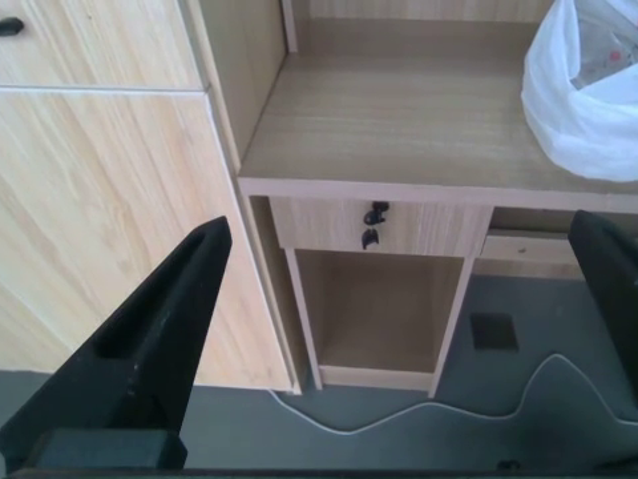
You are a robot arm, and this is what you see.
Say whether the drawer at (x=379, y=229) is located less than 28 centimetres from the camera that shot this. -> no
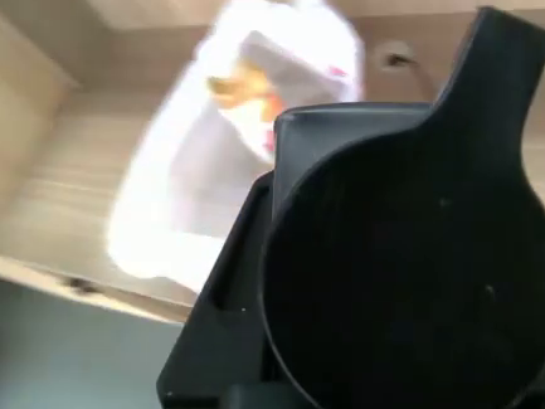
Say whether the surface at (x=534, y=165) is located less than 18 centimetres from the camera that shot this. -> no
